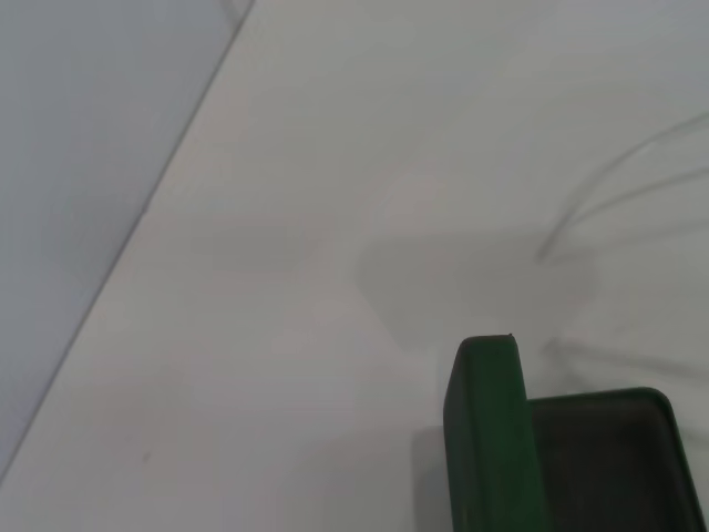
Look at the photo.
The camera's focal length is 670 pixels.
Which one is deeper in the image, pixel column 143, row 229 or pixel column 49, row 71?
Pixel column 143, row 229 lies farther out.
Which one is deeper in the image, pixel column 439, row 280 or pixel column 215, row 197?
Pixel column 215, row 197 lies farther out.
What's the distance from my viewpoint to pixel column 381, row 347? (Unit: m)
Close to 0.304 meters.
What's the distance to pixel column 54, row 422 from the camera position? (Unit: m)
The depth is 0.334 meters.
